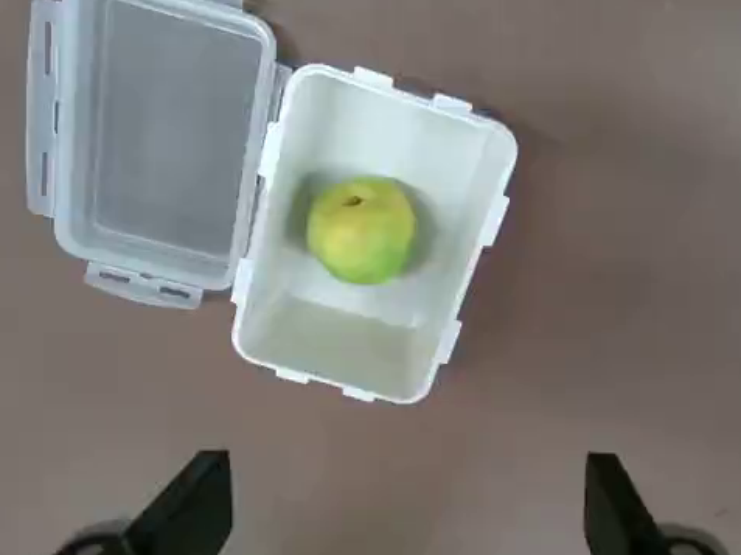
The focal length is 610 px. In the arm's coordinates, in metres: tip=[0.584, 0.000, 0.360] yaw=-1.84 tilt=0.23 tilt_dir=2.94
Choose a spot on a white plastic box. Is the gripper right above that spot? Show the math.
White plastic box: pixel (457, 182)
Spot straight below the gripper: (433, 176)
Error right in the picture ~ 0.020 m
Error up in the picture ~ -0.005 m
Picture right, in the arm's axes = (cos(yaw), sin(yaw)) = (cos(-1.84), sin(-1.84)) = (-0.266, -0.964)
Picture up, in the arm's axes = (-sin(yaw), cos(yaw)) = (0.964, -0.266)
Move = error right * picture right + error up * picture up = 0.020 * (-0.266, -0.964) + (-0.005) * (0.964, -0.266) = (-0.010, -0.018) m
New position = tip + move = (0.584, 0.000) + (-0.010, -0.018) = (0.574, -0.018) m
Distance to move = sqrt((-0.010)**2 + (-0.018)**2) = 0.021 m
Lined up (within 0.02 m)? 0.021 >= 0.02, so no
